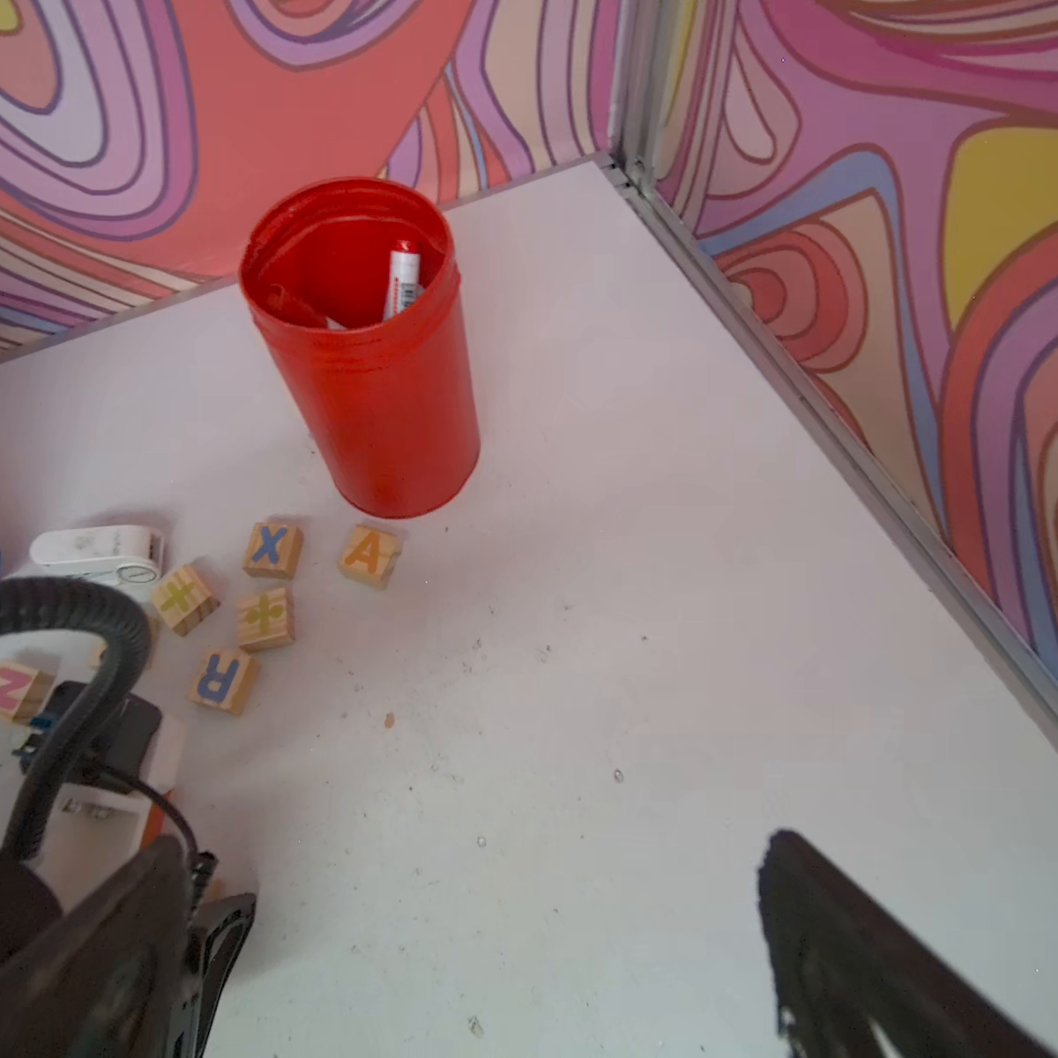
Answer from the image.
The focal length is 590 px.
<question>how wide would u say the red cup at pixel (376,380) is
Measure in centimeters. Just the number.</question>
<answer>9.4</answer>
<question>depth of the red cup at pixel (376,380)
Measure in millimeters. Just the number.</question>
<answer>292</answer>
